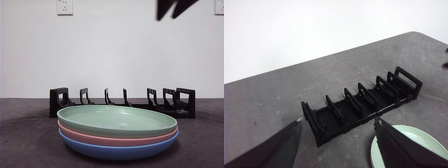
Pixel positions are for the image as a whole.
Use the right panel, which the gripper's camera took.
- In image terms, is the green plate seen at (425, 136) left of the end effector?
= No
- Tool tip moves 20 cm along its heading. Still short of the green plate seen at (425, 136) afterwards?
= Yes
